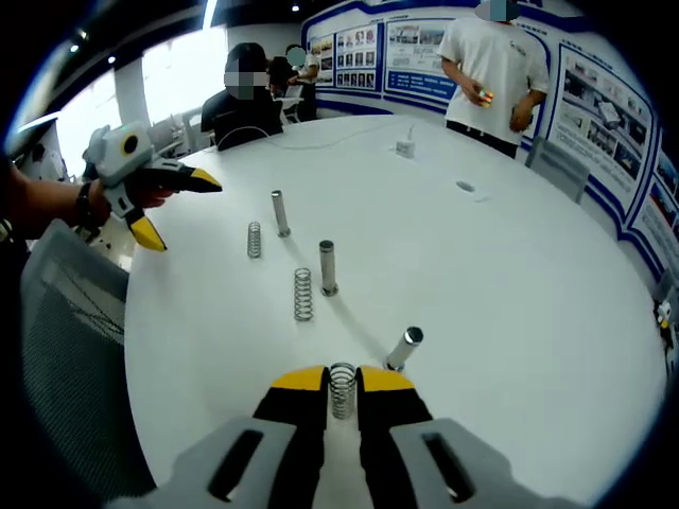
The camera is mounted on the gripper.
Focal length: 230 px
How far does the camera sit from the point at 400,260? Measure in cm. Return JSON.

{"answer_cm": 23.9}

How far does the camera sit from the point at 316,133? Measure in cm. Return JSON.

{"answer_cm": 61.9}

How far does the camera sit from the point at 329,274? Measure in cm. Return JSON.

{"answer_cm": 18.8}

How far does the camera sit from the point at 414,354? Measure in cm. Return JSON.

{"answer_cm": 16.6}

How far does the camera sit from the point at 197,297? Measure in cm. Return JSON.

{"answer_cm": 19.8}

